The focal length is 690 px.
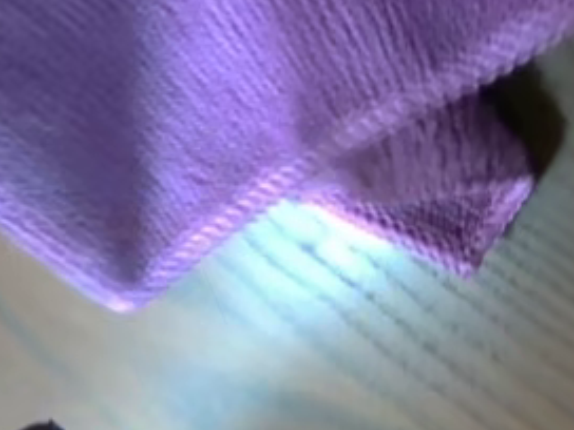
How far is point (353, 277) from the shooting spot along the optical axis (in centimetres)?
14.5

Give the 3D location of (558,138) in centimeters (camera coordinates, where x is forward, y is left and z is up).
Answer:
(11.0, -4.5, 1.3)

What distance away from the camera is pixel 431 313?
0.455ft

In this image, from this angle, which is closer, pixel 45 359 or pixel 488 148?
pixel 488 148

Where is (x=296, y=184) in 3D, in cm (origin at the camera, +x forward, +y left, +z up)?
(12.4, -0.2, 0.5)

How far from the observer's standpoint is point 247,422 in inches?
7.27

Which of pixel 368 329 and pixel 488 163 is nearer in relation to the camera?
pixel 488 163

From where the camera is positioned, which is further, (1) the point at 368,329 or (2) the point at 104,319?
(2) the point at 104,319

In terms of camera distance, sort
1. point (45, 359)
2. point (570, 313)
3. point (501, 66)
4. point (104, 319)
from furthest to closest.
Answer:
point (45, 359)
point (104, 319)
point (570, 313)
point (501, 66)

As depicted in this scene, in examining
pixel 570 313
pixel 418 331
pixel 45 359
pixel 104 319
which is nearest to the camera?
pixel 570 313

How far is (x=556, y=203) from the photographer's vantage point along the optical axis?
11.5 centimetres

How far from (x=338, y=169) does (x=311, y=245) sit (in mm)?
31

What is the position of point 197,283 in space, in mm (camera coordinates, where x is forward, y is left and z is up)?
(170, 21, -17)

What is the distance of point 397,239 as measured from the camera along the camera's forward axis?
12.6 centimetres

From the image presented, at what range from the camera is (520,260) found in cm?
12.3

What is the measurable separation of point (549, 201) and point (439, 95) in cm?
2.9

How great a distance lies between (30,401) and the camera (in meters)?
0.236

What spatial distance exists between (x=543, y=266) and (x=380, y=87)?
0.046 meters

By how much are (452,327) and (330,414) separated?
46mm

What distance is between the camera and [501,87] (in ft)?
0.365

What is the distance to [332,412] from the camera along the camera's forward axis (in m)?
0.167

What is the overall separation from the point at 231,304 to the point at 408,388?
4.7cm
